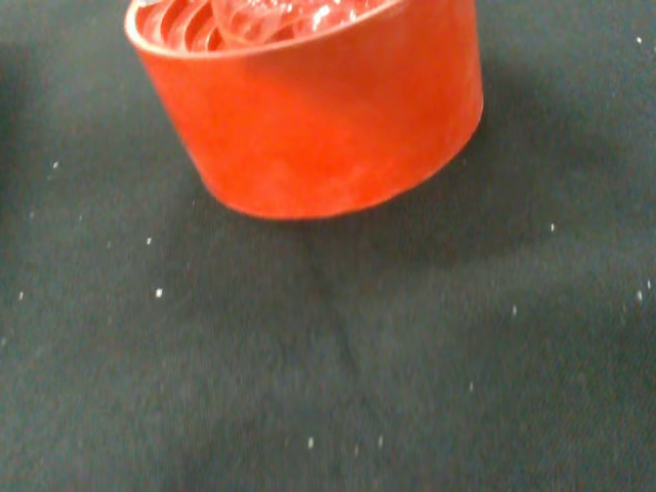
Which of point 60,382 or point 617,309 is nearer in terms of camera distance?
point 617,309

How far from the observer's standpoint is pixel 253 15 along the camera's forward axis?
0.168 metres

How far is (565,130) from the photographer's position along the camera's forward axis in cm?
17.1

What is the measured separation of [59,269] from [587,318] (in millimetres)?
141

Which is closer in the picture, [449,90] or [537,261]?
[537,261]

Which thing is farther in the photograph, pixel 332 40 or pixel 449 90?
pixel 449 90

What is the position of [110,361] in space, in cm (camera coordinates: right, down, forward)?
(-5.3, 2.8, 15.2)

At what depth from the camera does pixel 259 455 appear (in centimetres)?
12.4

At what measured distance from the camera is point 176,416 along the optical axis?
136 mm

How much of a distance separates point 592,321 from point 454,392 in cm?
3.2

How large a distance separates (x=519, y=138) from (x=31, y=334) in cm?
14.1

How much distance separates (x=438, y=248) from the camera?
15.2cm

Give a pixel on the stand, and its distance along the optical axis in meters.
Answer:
(318, 112), 0.149 meters

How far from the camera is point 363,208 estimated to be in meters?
0.169

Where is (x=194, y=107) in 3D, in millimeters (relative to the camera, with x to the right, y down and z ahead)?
(-34, -35, 158)

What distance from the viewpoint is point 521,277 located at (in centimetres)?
14.0

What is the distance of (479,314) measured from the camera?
136mm

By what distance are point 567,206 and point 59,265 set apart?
0.140 metres
